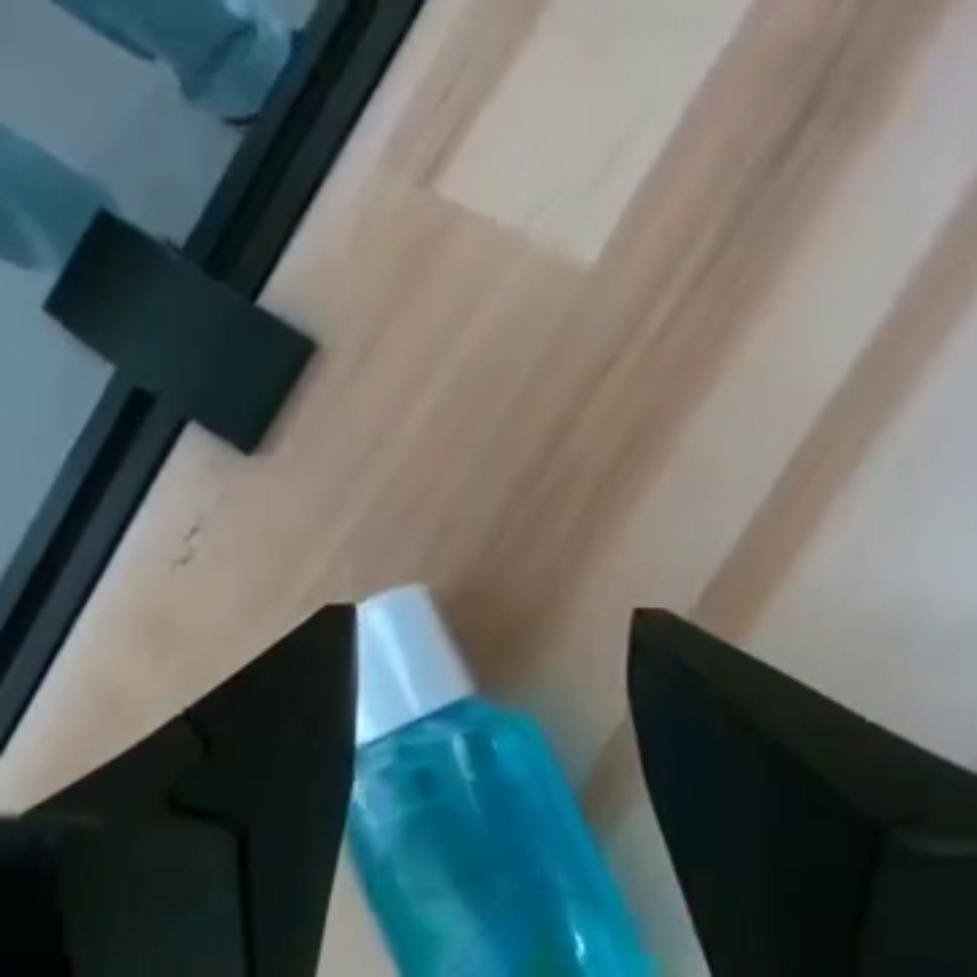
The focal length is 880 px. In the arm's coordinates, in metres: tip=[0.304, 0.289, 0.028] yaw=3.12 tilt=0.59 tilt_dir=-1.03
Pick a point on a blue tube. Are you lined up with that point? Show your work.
Blue tube: pixel (465, 815)
Spot straight below the gripper: (553, 632)
Offset right in the image ~ -0.008 m
Offset up in the image ~ -0.025 m
Image right, in the arm's axes = (cos(yaw), sin(yaw)) = (cos(3.12), sin(3.12)) = (-1.000, 0.022)
Image up, in the arm's axes = (-sin(yaw), cos(yaw)) = (-0.022, -1.000)
Move = offset right * image right + offset up * image up = -0.008 * (-1.000, 0.022) + (-0.025) * (-0.022, -1.000) = (0.009, 0.025) m
Target = tip + move = (0.304, 0.289) + (0.009, 0.025) = (0.313, 0.314) m
Distance to move = sqrt(0.009**2 + 0.025**2) = 0.027 m
Lined up (within 0.02 m)? 0.027 >= 0.02, so no
